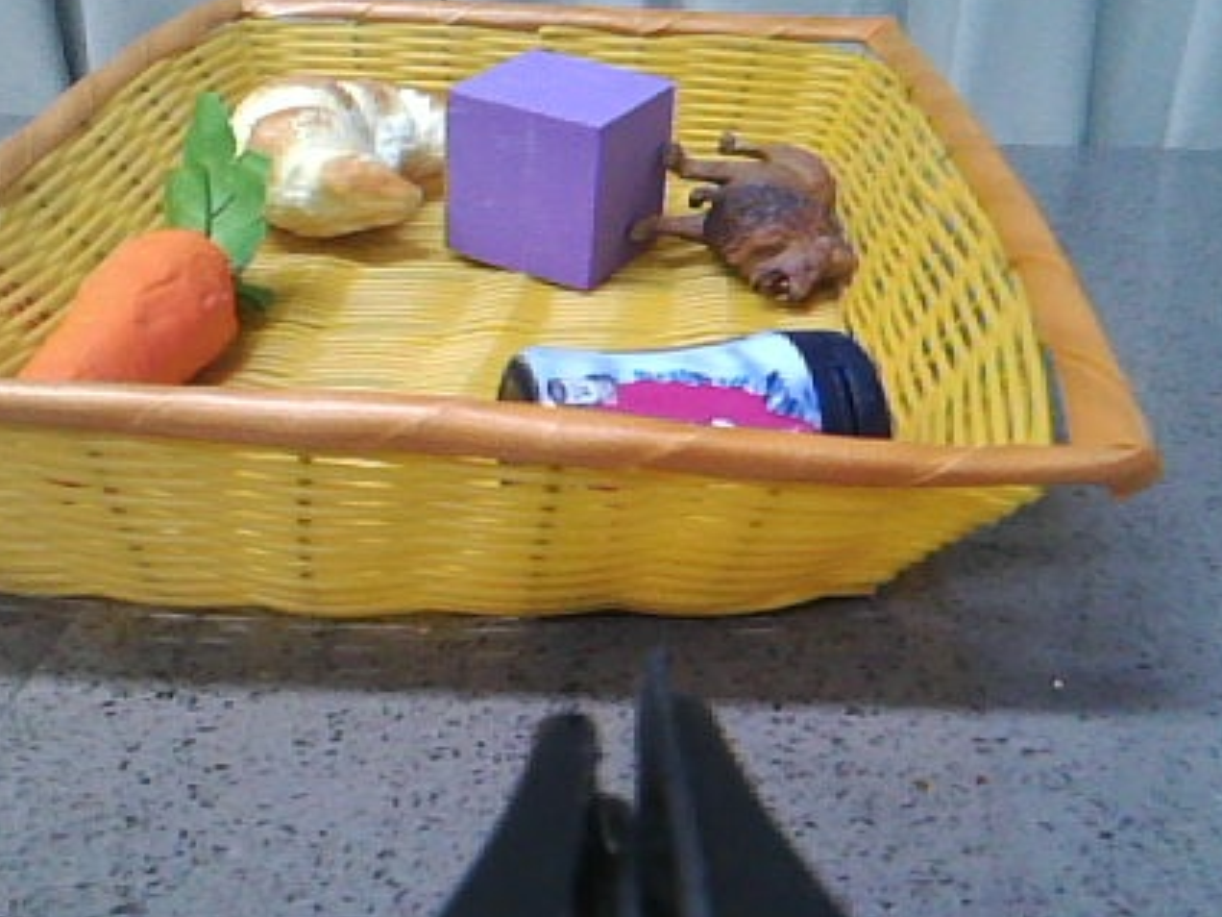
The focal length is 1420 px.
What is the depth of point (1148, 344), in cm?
47.8
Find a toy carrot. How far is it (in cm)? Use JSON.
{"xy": [154, 295], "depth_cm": 38.3}
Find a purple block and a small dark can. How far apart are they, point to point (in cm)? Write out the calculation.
Purple block: pixel (560, 162), depth ~ 46.7 cm
Small dark can: pixel (698, 382), depth ~ 29.8 cm
Offset across the image ~ 8.5 cm
Depth offset = 46.7 - 29.8 = 16.9 cm
Distance = sqrt(offset across the image**2 + depth offset**2) = sqrt(8.5**2 + 16.9**2) = 18.9 cm
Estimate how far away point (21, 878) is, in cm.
23.6
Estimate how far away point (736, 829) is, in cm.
9.1
